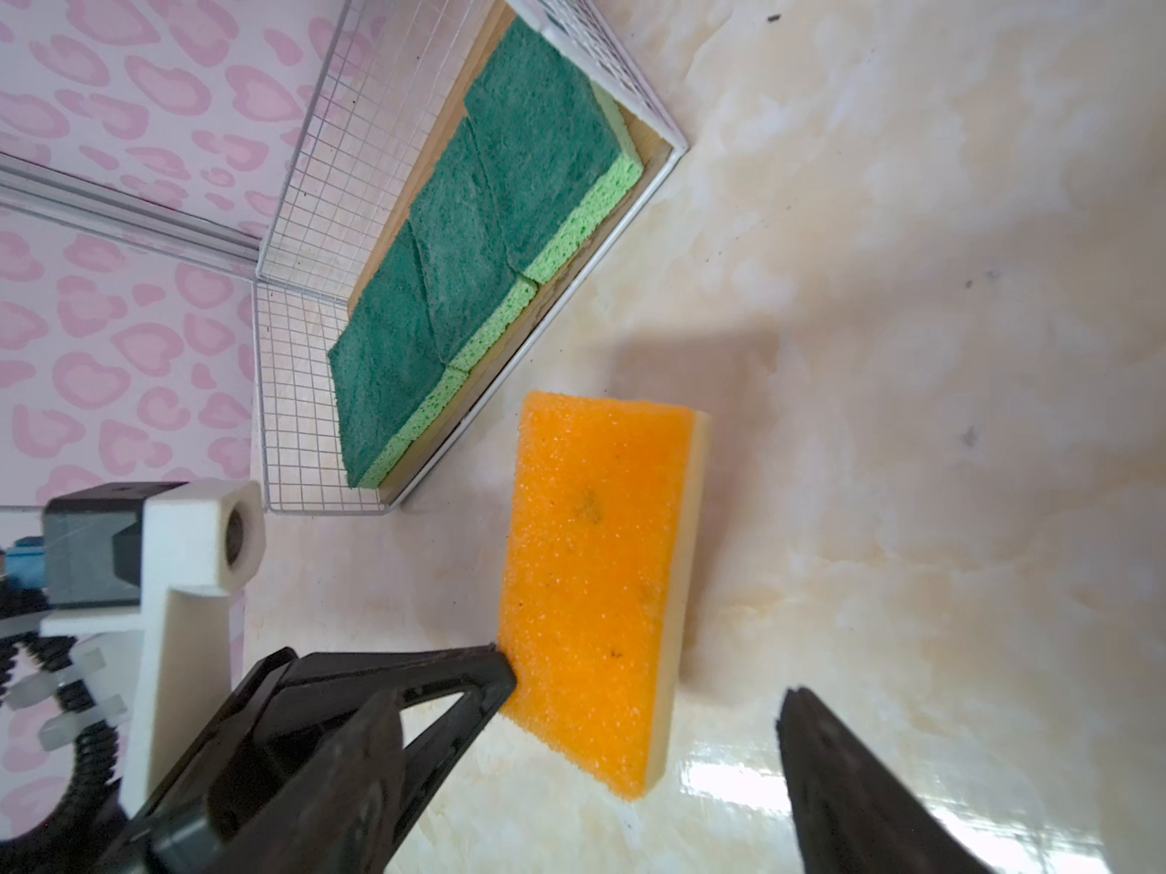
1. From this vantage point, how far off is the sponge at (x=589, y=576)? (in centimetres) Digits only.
16.4
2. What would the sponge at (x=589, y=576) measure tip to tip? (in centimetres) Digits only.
11.4
